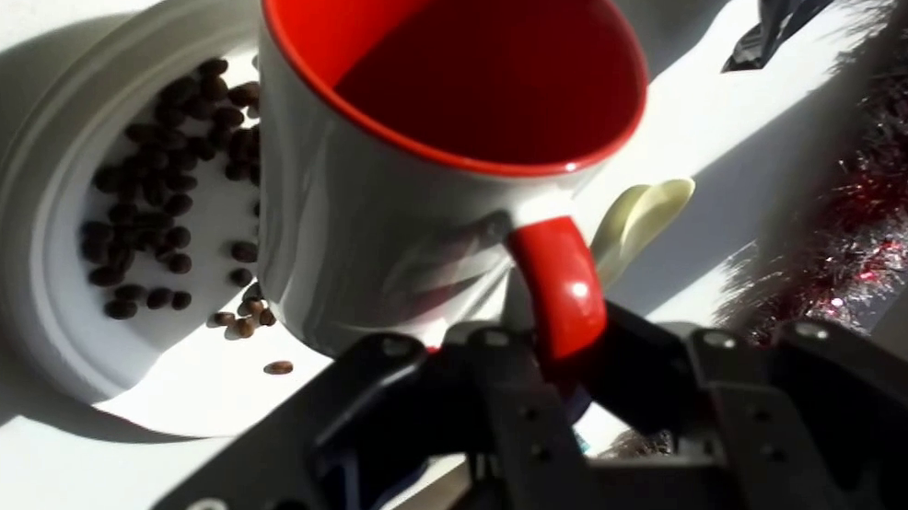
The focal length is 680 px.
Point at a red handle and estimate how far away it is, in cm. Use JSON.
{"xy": [561, 286], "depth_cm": 12.9}
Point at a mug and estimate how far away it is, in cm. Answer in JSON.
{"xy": [432, 105], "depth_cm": 18.6}
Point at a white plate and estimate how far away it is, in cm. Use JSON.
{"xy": [19, 235], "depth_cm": 22.6}
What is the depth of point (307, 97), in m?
0.117
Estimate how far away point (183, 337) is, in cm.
30.5
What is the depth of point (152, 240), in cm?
26.0
